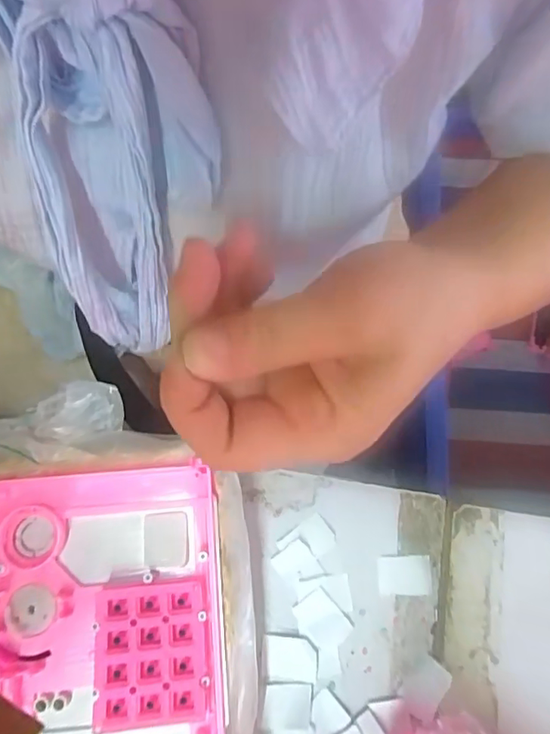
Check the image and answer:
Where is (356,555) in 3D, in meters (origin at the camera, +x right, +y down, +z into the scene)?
(0.046, 0.108, 0.291)

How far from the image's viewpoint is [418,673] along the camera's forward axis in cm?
27.5

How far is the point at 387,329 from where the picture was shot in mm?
162

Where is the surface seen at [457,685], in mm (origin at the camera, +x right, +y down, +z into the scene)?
(94, 165, 264)

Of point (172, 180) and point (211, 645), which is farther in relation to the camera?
point (211, 645)

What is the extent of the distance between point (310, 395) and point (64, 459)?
0.16m

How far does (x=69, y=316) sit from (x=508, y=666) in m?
0.34

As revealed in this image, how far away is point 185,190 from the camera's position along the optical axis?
0.629 feet

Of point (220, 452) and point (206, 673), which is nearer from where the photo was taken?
point (220, 452)

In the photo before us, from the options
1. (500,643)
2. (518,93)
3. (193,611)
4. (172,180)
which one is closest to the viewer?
(172,180)

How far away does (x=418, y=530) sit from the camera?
0.969 ft

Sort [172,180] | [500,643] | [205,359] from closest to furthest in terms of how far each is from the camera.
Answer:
[205,359]
[172,180]
[500,643]

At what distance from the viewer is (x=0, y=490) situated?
26.2cm

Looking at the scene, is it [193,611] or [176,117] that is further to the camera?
[193,611]

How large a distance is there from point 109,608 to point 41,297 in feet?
0.69

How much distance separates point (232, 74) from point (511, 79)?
129 millimetres

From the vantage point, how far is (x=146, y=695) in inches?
9.25

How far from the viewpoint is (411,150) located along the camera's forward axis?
219mm

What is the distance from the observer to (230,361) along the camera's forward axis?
6.05 inches

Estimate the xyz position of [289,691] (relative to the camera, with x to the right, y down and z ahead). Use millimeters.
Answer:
(8, 172, 271)

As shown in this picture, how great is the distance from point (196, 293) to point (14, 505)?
17.6 centimetres

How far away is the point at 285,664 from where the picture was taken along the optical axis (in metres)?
0.28

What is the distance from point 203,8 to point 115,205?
0.287ft
